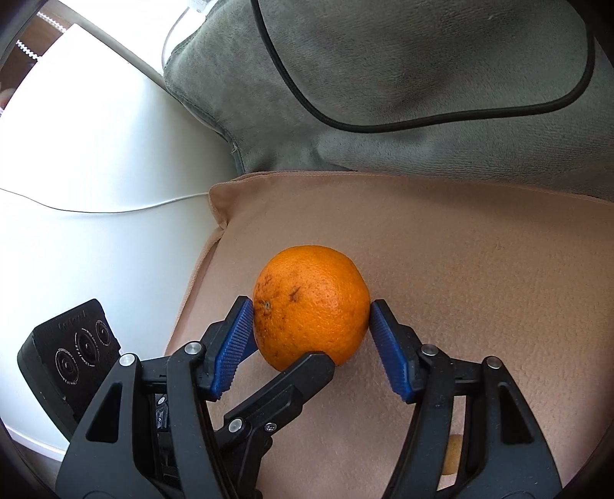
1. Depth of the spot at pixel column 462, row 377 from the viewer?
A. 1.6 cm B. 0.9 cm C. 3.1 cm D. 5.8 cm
D.
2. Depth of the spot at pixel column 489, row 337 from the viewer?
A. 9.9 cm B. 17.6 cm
A.
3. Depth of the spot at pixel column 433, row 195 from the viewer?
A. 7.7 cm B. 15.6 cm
B.
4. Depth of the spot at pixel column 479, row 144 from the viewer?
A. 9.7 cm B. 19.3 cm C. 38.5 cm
A.
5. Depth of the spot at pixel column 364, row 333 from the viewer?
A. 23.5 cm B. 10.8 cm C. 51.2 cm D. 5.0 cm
B.
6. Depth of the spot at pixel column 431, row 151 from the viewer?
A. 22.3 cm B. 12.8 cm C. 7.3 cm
B.
